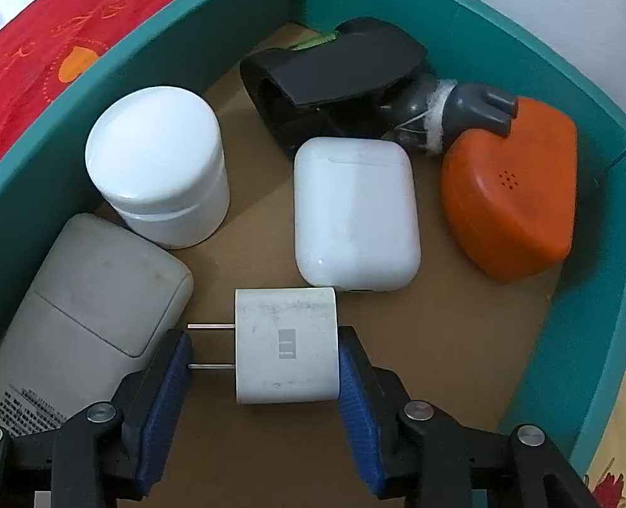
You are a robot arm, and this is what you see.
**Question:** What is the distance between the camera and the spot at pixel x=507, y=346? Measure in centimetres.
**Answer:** Approx. 13.5 centimetres.

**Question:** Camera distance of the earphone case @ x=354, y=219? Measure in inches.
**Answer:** Approx. 4.9 inches.

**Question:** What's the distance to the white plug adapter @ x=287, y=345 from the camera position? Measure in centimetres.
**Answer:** Approx. 10.8 centimetres.

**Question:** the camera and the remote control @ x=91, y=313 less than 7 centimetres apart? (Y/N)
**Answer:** N.

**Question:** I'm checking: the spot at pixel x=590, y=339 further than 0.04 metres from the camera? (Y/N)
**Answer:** Y.

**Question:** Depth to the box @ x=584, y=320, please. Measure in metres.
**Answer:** Approx. 0.113 metres.

